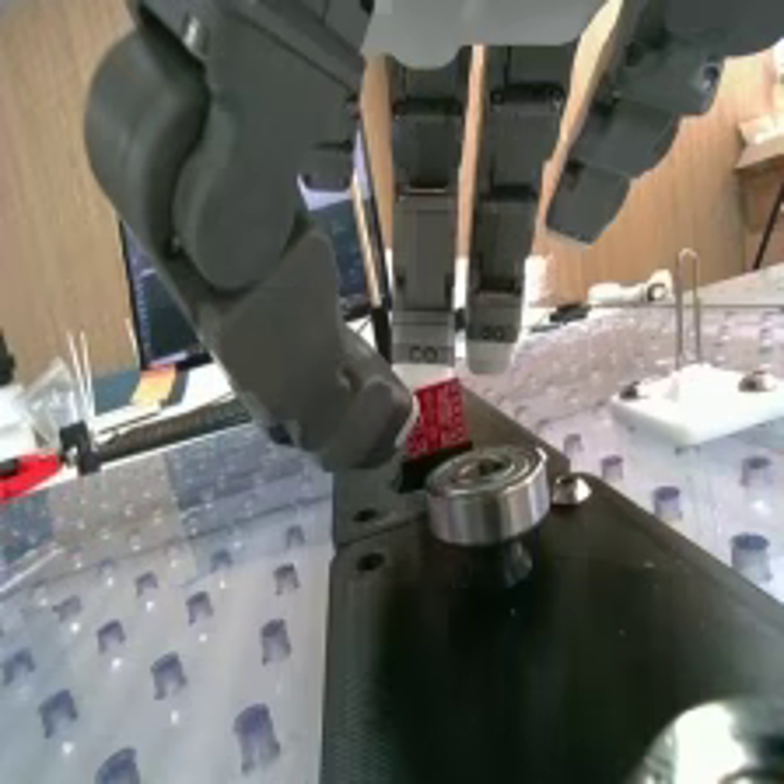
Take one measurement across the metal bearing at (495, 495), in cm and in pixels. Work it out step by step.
True span ≈ 2.2 cm
Edge pixels: (428, 495), (547, 495)
Span in the image = 547 − 428 = 119 px
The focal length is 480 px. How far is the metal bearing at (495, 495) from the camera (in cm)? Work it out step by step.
Distance from the camera = focal length × true span / span in the image = 480 × 2.2 / 119 = 8.9 cm
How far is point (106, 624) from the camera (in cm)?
13.5
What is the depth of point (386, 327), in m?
0.286
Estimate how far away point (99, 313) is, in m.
2.531
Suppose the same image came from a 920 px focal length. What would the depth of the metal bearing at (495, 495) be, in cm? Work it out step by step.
Distance from the camera = focal length × true span / span in the image = 920 × 2.2 / 119 = 17.0 cm
